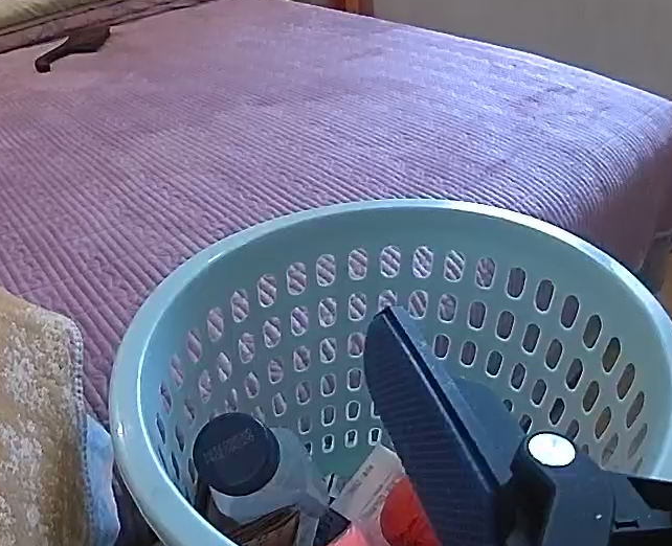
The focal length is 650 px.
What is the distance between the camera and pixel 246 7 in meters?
1.62

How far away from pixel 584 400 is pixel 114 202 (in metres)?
0.59

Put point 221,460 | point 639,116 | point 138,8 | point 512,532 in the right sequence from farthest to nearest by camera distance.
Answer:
point 138,8, point 639,116, point 221,460, point 512,532

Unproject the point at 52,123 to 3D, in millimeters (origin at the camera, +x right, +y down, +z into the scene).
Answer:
(-458, -239, 956)

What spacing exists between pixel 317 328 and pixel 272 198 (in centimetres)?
37.3

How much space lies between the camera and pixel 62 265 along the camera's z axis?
0.63 metres

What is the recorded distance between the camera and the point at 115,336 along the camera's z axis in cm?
53.7

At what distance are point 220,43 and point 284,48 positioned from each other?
0.536ft

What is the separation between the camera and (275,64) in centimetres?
118.1

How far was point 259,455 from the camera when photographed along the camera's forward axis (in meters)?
0.30

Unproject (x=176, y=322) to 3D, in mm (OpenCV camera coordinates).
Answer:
(-77, 25, 309)

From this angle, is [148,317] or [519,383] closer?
[148,317]

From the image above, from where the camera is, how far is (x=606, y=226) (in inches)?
32.81

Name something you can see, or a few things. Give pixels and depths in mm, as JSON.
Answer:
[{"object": "basket", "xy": [328, 405], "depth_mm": 417}, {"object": "bottle", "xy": [242, 463], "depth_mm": 294}, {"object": "bed", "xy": [262, 144], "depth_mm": 866}]

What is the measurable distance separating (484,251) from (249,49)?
1030 mm

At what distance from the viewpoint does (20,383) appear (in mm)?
251

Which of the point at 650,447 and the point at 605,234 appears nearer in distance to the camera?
the point at 650,447

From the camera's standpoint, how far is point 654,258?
3.523 feet
